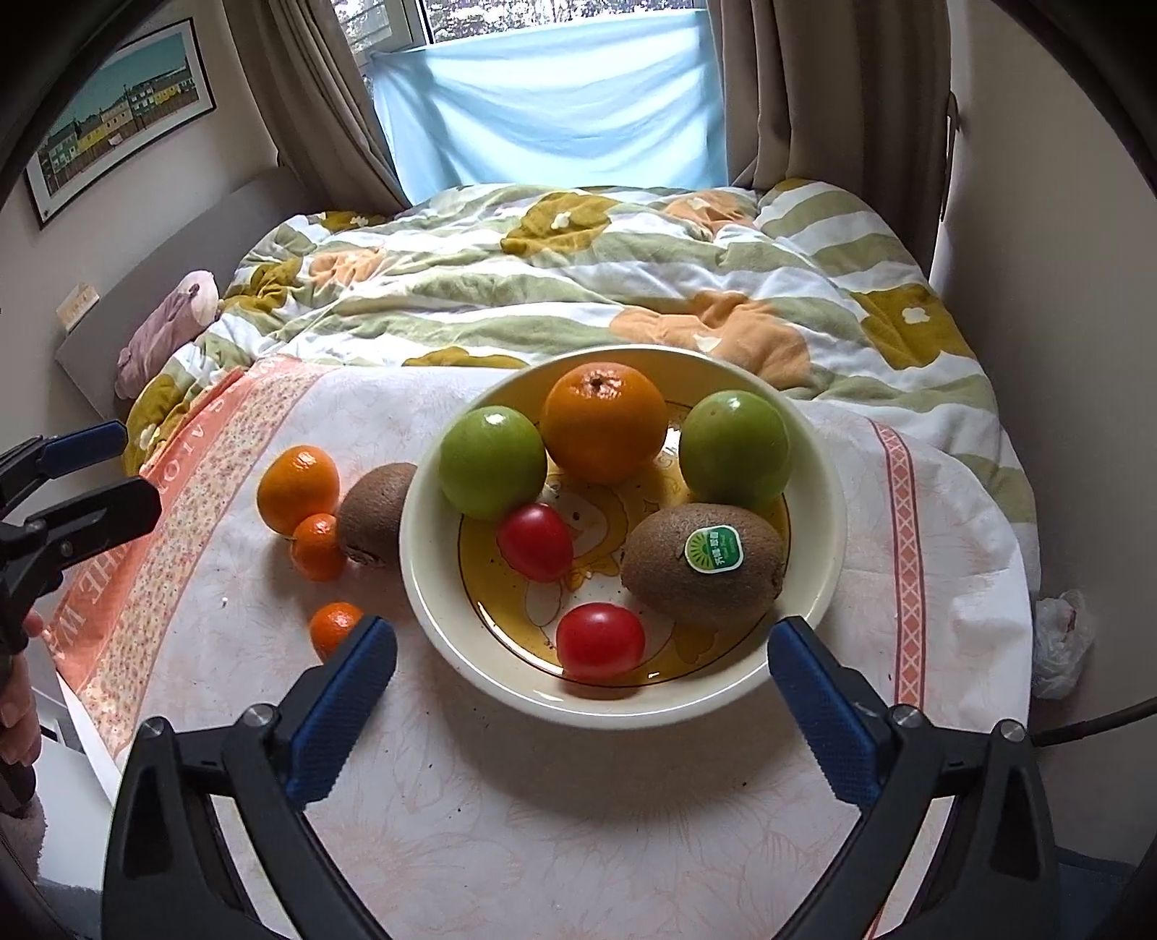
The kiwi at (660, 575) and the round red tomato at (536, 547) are 5.6 cm apart.
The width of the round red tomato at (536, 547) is 3.1 cm.
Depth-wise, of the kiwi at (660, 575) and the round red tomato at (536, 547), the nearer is the kiwi.
